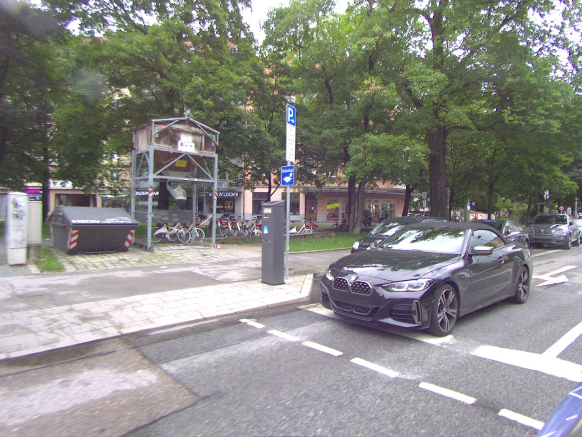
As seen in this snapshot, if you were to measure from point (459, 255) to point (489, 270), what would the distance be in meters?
0.68

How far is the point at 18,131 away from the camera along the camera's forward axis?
60.9 ft

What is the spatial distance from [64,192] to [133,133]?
3757 centimetres

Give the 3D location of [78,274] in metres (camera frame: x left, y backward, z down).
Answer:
(4.52, -7.70, 1.14)

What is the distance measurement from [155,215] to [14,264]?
17.7ft

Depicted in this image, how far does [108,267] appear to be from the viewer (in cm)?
860

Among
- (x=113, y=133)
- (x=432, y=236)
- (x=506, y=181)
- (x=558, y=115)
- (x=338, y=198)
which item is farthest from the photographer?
(x=338, y=198)

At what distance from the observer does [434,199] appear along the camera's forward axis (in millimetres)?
21657

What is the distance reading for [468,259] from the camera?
510 cm

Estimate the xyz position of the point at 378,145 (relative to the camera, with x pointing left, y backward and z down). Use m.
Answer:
(-3.87, -15.94, -3.11)

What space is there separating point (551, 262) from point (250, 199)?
111 feet

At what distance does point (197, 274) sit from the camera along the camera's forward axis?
8167 mm

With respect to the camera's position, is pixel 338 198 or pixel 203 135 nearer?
pixel 203 135

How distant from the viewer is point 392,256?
5001 mm

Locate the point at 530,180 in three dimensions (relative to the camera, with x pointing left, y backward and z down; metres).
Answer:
(-18.85, -28.35, -2.90)

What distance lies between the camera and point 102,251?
10.7 m

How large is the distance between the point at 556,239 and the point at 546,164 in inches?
682

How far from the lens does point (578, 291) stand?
7.44 meters

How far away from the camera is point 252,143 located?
16.0 m

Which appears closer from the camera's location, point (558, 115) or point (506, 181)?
point (558, 115)

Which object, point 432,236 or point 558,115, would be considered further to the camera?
point 558,115

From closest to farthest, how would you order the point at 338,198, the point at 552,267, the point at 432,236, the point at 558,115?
the point at 432,236, the point at 552,267, the point at 558,115, the point at 338,198

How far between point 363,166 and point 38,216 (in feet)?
40.9
